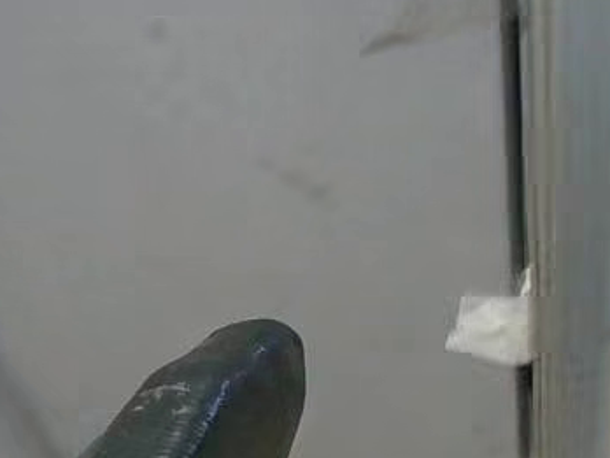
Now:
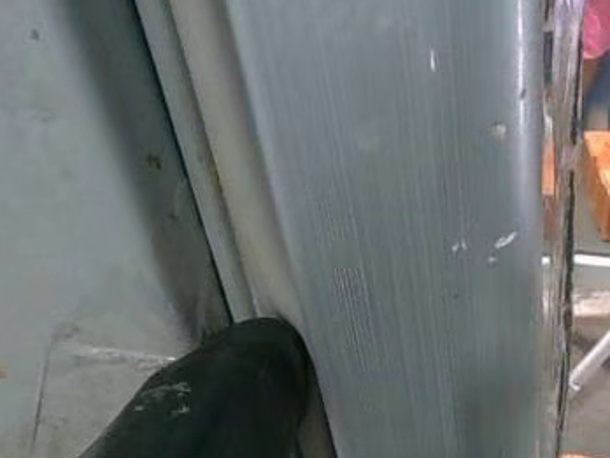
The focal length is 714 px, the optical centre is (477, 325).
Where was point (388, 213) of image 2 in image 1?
out of view
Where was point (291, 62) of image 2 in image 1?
out of view
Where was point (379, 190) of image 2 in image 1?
out of view
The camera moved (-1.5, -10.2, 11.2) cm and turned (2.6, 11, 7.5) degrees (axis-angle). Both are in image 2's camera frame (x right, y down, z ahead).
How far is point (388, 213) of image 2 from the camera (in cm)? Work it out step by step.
Match in image 1: out of view, so can't triangulate
Estimated depth ≈ 8.2 cm
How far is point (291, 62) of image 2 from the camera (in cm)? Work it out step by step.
Match in image 1: out of view, so can't triangulate
Estimated depth ≈ 7.3 cm
